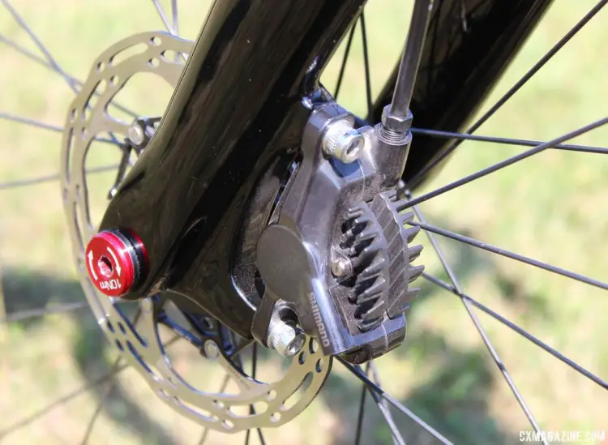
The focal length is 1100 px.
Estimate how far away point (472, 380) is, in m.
0.62
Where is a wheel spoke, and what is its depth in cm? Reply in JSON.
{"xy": [480, 327], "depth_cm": 47.1}
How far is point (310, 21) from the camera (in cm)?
35.6
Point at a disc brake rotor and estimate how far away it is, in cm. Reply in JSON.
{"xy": [145, 331], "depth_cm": 45.5}
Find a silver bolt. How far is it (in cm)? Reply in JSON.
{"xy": [343, 141], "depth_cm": 35.3}
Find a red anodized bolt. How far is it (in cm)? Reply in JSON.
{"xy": [115, 262], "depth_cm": 41.3}
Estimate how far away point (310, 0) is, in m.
0.35
